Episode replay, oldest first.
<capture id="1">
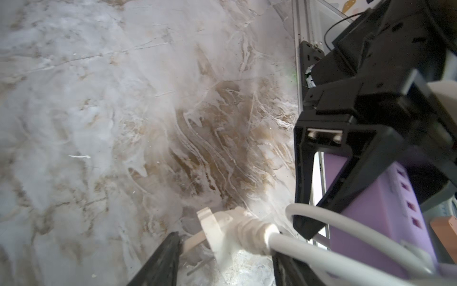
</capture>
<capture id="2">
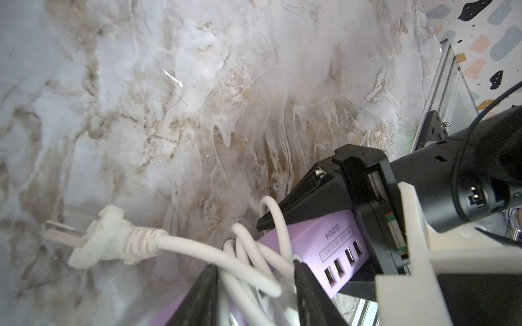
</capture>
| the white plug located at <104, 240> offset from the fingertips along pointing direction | 0.5 in |
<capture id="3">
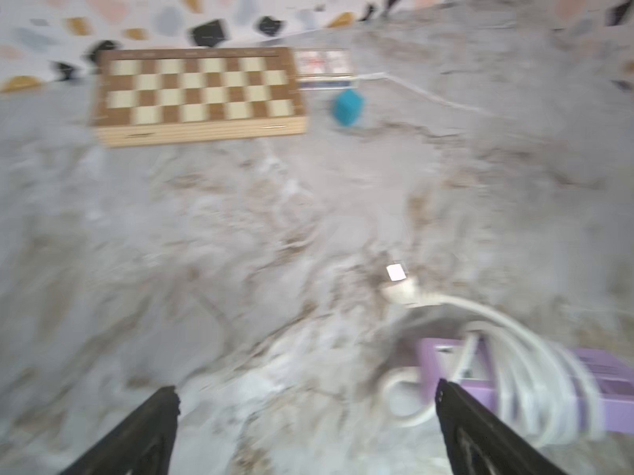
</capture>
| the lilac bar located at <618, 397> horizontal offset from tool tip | 8.8 in right |
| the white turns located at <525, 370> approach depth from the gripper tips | 3.0 in |
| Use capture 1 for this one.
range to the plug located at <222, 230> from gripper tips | 0.2 in |
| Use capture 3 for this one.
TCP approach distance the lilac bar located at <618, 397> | 2.5 in |
